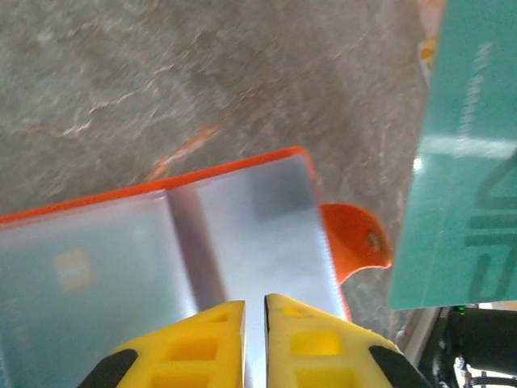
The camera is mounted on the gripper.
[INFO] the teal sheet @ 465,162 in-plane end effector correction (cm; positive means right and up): (5.2, 4.5)
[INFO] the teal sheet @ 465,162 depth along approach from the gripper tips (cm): 0.7
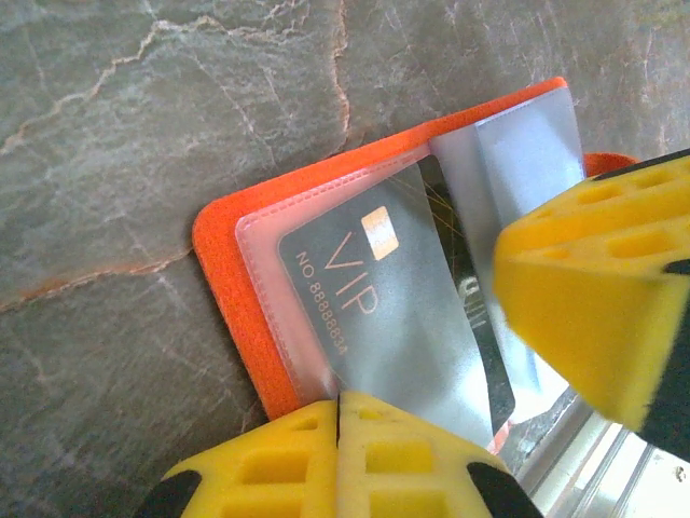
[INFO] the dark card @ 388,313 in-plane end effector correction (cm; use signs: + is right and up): (1.0, 1.7)
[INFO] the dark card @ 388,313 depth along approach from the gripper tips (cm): 1.6
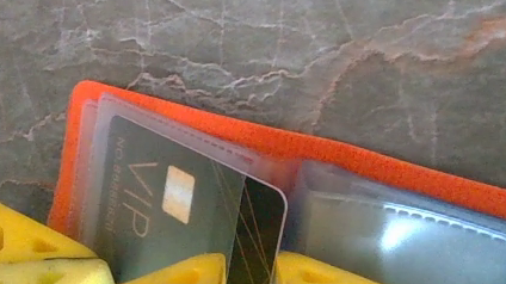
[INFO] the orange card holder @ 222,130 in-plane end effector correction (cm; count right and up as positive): (-0.6, 2.0)
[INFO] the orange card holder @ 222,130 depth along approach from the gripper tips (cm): 2.3
